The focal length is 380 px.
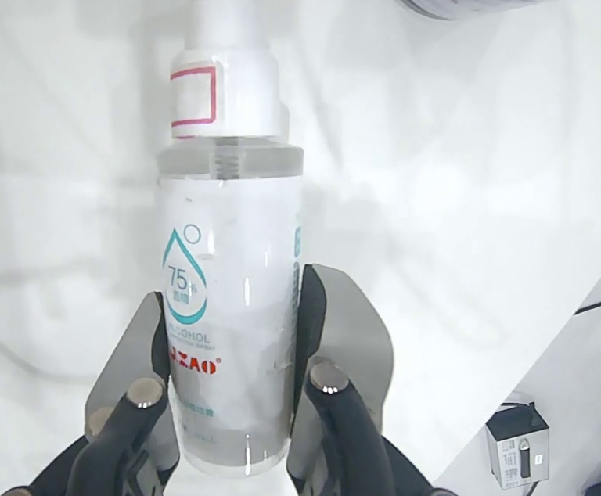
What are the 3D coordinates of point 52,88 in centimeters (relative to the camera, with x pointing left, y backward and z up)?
(8.5, -12.2, 5.5)

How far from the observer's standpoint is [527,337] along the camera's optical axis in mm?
176

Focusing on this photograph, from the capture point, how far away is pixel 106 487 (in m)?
0.059

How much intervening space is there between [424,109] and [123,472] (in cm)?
13.2

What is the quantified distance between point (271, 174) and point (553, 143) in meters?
0.108

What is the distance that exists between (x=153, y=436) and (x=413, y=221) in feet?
0.380

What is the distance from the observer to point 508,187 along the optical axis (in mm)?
146

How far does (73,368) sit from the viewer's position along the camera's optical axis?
0.581 ft

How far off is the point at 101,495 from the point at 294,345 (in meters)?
0.060

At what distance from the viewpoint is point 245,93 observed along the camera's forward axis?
0.277 feet

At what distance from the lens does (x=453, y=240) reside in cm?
15.4

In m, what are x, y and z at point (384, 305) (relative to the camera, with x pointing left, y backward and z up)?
(-0.035, -0.166, -0.026)

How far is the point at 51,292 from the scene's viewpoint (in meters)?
0.157

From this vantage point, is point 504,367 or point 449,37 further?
point 504,367

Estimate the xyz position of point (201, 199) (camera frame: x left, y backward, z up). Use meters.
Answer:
(0.023, -0.085, 0.010)

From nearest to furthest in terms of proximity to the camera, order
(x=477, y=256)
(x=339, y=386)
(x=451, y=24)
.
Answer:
1. (x=339, y=386)
2. (x=451, y=24)
3. (x=477, y=256)

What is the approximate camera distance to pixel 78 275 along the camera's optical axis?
0.506 feet

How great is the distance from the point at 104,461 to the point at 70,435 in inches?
7.24

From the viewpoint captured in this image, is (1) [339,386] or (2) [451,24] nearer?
(1) [339,386]

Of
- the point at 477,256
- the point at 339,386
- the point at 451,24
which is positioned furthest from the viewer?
the point at 477,256

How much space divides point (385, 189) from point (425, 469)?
0.168 meters

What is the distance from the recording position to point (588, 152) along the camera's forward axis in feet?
0.464

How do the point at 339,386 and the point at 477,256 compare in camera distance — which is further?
the point at 477,256
